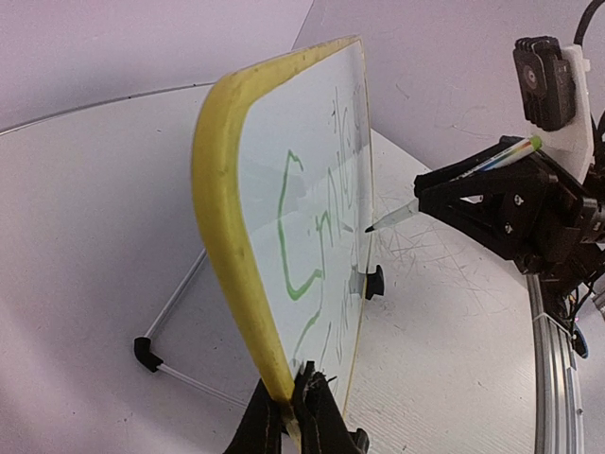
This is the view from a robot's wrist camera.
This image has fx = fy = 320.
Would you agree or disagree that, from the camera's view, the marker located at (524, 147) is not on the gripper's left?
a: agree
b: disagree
a
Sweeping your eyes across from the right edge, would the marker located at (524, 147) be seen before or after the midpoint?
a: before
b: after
a
